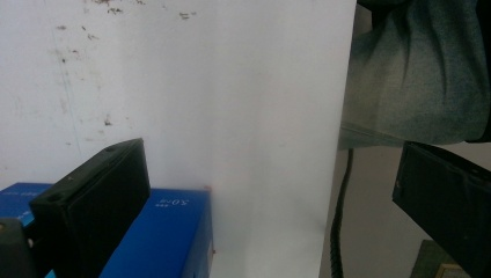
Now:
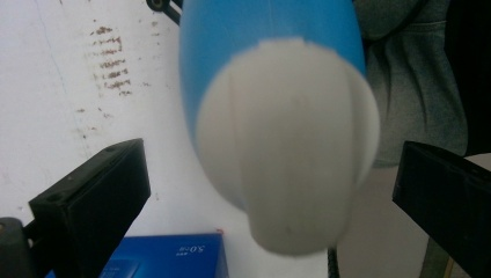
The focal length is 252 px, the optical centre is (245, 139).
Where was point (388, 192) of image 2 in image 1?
[385, 192]
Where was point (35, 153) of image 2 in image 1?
[5, 76]
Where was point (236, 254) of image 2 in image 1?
[224, 216]
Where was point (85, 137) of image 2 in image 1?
[64, 61]
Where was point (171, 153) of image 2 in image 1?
[161, 90]
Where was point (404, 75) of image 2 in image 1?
[425, 42]
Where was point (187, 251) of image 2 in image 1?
[168, 204]
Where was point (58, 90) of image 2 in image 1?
[36, 0]
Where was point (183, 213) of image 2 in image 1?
[168, 163]
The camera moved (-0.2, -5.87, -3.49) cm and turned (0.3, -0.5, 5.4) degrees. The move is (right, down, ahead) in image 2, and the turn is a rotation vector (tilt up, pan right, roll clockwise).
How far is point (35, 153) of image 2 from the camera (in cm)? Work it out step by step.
Same point in image 1: (5, 76)
Lens distortion: small
Corrected for the turn = (5, 76) rotated by (-0.3, 0.5, -5.4) degrees = (5, 100)
Parallax in y = 100 - 153 = -53 px
Pixels from centre = 100 - 139 = -39 px
Depth = (focal length · move down - pixels from centre · move ahead) / parallax = (252 · (-5.87) - (-39) · (-3.49)) / (-53) = (-1479.24 - 136.11) / (-53) = -1615.35 / (-53) = 30.5 cm
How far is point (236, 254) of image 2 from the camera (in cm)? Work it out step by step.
Same point in image 1: (224, 216)
Lens distortion: small
Corrected for the turn = (224, 216) rotated by (-0.3, 0.5, -5.4) degrees = (234, 219)
Parallax in y = 219 - 254 = -35 px
Pixels from centre = 219 - 139 = 80 px
Depth = (focal length · move down - pixels from centre · move ahead) / parallax = (252 · (-5.87) - 80 · (-3.49)) / (-35) = (-1479.24 - (-279.2)) / (-35) = -1200.04 / (-35) = 34.3 cm
